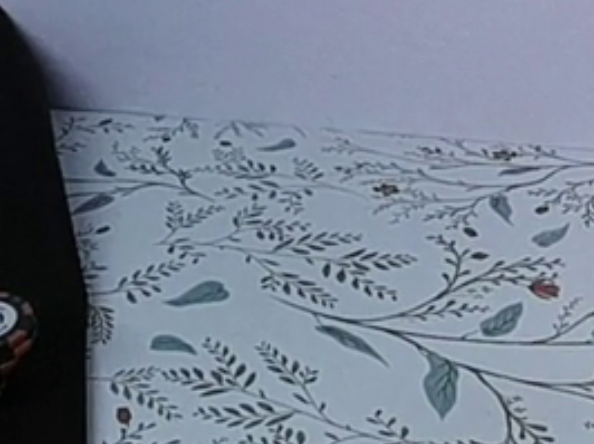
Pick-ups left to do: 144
Are the camera and the surface at x=445, y=222 more than 730 mm apart? Yes or no?

No.

Which one's further back, the floral cloth seen at x=429, y=324 or the surface at x=30, y=81?

The surface at x=30, y=81.

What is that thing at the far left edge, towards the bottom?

It's a partly visible round object with a pale centre and dark and orange-brown markings around it.

If I'm looking through this camera, how far away is the surface at x=420, y=322, in mm? Roughly is fine.

Around 354 mm.

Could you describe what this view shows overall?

A pale surface printed with leafy branches, blue-green leaves and a few small reddish buds fills most of the view. Behind it is a plain, pale lavender-grey area, and a black shape runs down the left side. A round thing with a white and orange-brown pattern is partly visible at the left edge.

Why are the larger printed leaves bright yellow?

They aren't yellow; the larger printed leaves are a muted blue-green.

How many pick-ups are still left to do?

There are 144 pick-ups left to do.

